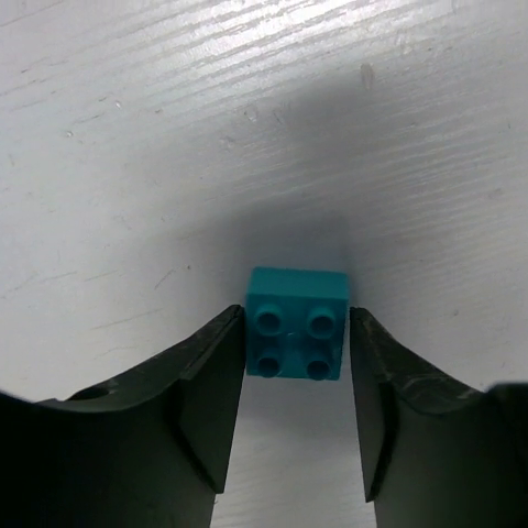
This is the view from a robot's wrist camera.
the cyan lego, width
No need to be exact.
0.03 metres.
